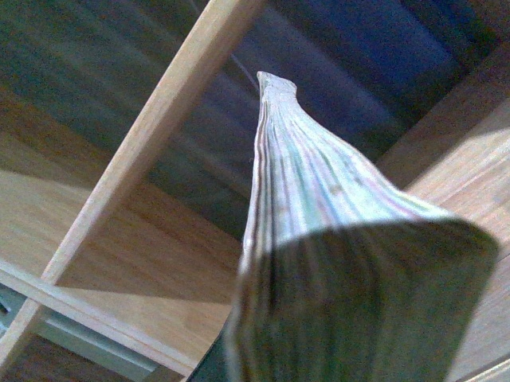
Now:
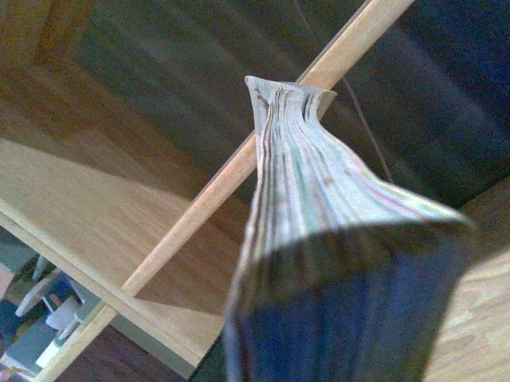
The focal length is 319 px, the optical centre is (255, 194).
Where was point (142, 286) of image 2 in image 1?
[61, 271]
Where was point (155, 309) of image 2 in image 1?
[78, 294]
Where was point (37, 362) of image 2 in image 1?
out of view
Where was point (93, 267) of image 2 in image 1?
[9, 261]
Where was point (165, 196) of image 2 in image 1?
[86, 194]
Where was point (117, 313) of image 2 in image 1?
[39, 305]
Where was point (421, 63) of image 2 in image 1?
[316, 58]
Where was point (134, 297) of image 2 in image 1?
[54, 285]
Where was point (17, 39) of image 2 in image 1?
out of view
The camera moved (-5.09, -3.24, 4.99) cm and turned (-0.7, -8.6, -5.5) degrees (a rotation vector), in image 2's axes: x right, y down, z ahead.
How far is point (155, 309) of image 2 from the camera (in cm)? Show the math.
In image 1: (78, 294)
Lens distortion: small
Corrected for the turn = (78, 294) rotated by (0.7, 8.6, 5.5) degrees = (129, 269)
Shift in y = 269 - 309 = -40 px
Pixels from centre = 269 - 194 = 75 px
Depth = (focal length * move down - pixels from centre * move ahead) / shift = (319 * (-3.24) - 75 * 4.99) / (-40) = (-1033.56 - 374.25) / (-40) = -1407.81 / (-40) = 35.2 cm
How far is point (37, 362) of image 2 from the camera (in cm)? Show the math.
In image 1: out of view, so can't triangulate
Estimated depth ~ 65.8 cm
